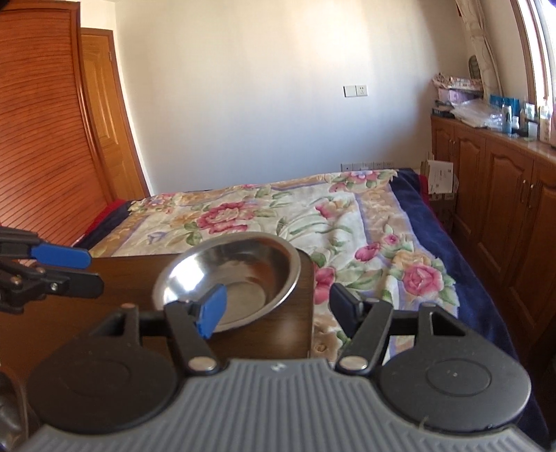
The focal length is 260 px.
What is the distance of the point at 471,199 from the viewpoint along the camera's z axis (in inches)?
47.71

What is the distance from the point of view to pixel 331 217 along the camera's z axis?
36.50 inches

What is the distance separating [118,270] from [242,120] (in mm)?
1792

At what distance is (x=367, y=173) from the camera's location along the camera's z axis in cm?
116.7

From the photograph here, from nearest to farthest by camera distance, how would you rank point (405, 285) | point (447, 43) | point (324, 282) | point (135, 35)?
point (405, 285) → point (324, 282) → point (447, 43) → point (135, 35)

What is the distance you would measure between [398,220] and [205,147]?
5.605 feet

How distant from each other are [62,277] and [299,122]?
6.267 ft

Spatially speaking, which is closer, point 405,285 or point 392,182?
point 405,285

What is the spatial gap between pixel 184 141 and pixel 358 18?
172.8 centimetres

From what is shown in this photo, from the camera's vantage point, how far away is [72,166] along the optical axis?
3.086ft

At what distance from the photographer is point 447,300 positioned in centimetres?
48.2

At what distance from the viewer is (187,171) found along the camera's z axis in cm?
214.5

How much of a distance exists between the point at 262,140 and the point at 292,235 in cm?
129.1

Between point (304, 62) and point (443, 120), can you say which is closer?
point (443, 120)

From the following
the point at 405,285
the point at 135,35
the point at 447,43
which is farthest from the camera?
the point at 135,35

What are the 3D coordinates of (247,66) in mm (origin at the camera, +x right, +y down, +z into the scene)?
(-243, -1216, 1656)

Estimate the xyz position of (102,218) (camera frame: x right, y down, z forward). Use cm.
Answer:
(-91.9, -5.4, 110.8)

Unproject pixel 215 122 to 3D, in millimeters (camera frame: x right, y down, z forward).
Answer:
(-515, -852, 1900)

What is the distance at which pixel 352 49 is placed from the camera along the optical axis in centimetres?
148.0

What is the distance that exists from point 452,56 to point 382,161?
1.110 m

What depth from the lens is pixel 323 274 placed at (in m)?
0.669

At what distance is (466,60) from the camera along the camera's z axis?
1.275 meters
